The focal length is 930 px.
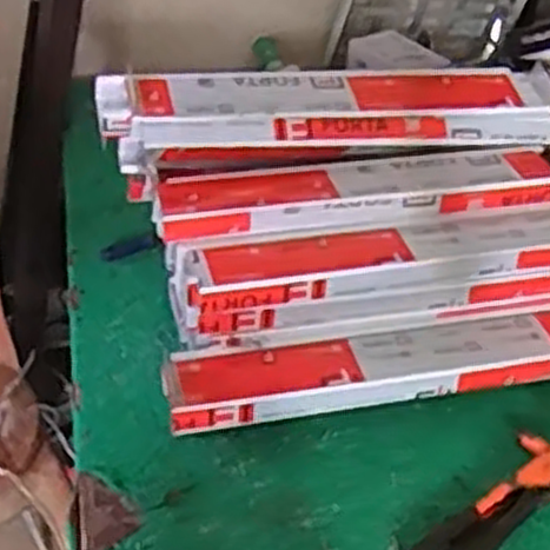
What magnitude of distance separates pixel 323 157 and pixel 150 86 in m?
0.238

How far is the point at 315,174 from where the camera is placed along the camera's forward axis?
116.9cm

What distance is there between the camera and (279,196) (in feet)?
3.757

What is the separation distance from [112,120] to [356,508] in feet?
1.784

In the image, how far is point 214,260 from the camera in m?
1.112

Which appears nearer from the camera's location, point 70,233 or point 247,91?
point 247,91

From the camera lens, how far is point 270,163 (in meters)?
1.180

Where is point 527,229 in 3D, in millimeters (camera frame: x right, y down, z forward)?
(318, -58, 1169)

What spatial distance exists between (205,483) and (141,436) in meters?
0.096

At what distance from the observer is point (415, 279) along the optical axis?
1.125 metres

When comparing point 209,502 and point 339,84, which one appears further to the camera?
point 339,84

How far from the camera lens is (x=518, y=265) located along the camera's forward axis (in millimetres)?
1151

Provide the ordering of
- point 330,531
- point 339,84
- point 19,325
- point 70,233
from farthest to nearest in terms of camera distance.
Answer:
1. point 19,325
2. point 70,233
3. point 339,84
4. point 330,531

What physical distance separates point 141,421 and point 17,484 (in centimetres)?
33.1

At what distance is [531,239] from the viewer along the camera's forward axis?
115.4 cm

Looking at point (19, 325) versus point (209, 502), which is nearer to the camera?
point (209, 502)

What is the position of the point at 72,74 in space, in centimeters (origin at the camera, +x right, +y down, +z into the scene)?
(-38.6, -38.1, 174.7)

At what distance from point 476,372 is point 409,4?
1.028 metres

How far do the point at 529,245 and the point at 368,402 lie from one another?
28.5 centimetres

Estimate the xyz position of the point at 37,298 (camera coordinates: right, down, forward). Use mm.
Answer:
(-475, 47, 1858)

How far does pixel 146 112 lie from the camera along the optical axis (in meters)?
1.139

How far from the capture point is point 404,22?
1.914m

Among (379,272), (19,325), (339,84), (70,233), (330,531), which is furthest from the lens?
(19,325)
